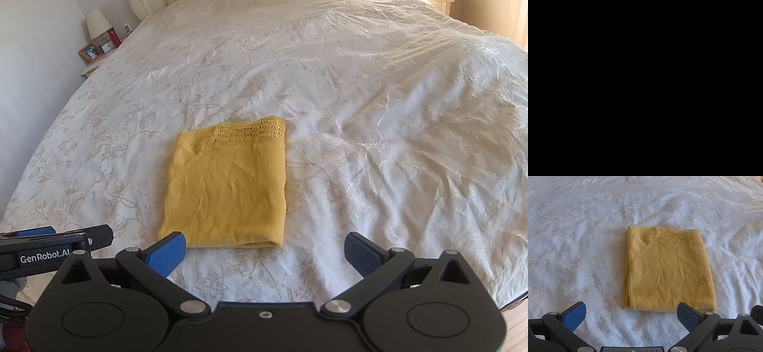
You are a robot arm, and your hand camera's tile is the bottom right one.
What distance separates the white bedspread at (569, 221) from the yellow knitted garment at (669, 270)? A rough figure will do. Approximately 36 centimetres
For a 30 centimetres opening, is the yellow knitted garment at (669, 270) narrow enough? Yep
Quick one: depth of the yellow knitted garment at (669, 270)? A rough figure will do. Approximately 35 centimetres
